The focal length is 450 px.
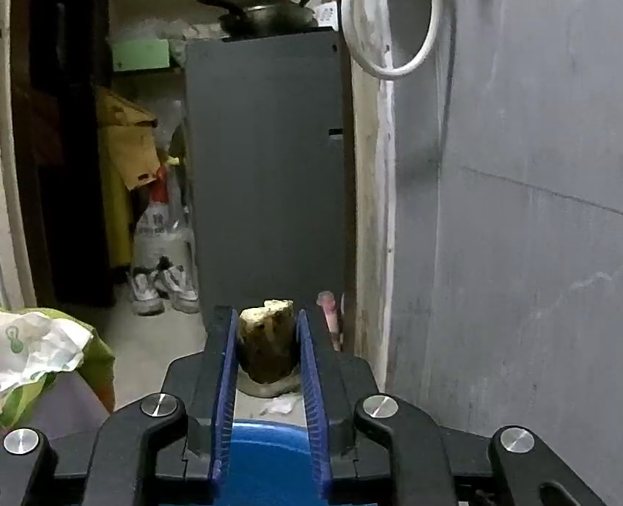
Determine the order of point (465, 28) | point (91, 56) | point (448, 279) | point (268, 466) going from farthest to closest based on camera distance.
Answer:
1. point (91, 56)
2. point (448, 279)
3. point (465, 28)
4. point (268, 466)

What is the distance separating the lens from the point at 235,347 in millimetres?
106

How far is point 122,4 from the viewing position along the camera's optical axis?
1652 millimetres

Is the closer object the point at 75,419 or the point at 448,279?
the point at 75,419

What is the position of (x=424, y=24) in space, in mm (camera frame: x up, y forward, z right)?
(399, 715, 213)

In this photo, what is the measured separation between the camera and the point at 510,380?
2.020 feet

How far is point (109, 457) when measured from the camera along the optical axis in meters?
0.062

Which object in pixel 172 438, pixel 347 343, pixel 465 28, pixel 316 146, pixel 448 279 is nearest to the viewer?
pixel 172 438

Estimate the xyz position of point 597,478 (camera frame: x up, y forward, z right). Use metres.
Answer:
(-0.274, 0.405, 0.344)

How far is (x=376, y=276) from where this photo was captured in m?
0.876

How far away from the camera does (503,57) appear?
1.820ft

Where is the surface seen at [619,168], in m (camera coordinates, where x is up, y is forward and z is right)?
(0.076, 0.382, 0.323)

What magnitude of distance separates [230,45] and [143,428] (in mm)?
1105

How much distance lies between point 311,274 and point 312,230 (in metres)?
0.123

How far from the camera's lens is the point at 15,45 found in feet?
2.209

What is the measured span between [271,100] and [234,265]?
1.453ft

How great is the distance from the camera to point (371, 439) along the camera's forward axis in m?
0.076

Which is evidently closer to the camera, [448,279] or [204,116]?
[448,279]

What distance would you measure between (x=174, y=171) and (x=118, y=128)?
0.277 m

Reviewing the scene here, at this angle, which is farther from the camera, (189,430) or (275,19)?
(275,19)

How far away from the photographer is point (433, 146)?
798 millimetres

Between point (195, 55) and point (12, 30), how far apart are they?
1.510 feet

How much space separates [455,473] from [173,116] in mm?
1874
